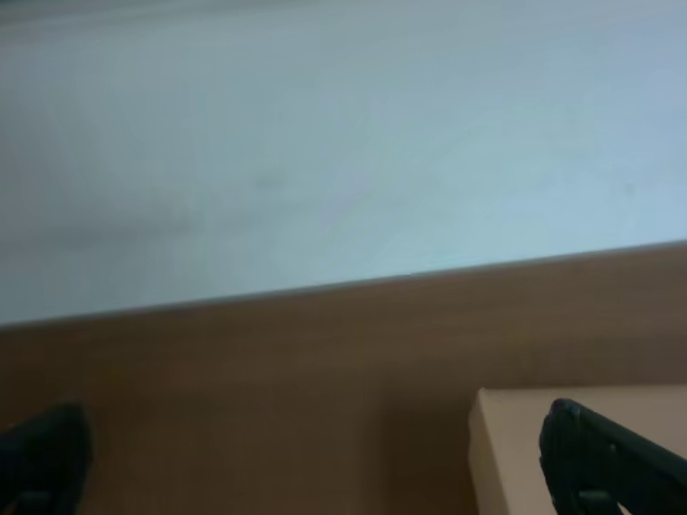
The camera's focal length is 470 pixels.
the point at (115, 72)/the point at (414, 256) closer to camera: the point at (115, 72)
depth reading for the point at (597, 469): 0.079 m
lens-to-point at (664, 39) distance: 0.508 m
